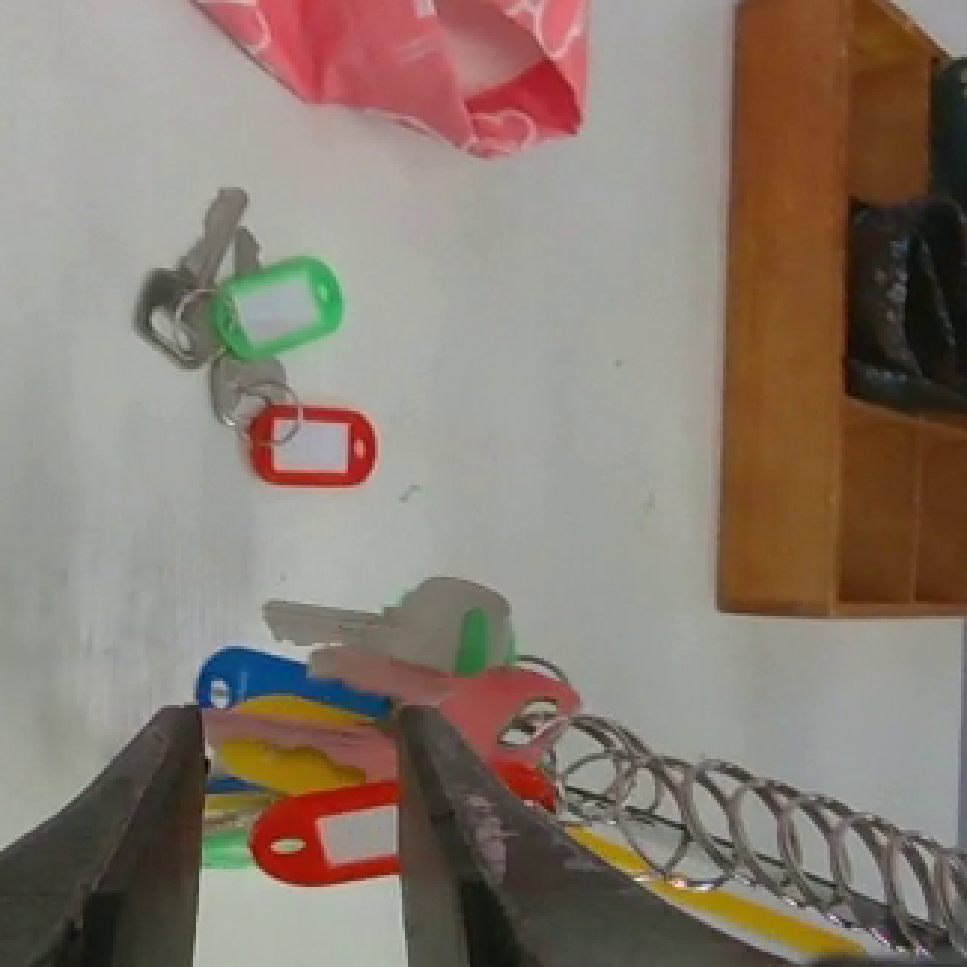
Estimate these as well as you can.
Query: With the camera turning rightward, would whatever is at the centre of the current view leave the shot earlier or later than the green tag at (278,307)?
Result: later
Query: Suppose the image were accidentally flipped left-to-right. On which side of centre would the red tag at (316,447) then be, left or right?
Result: right
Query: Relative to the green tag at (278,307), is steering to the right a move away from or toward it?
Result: away from
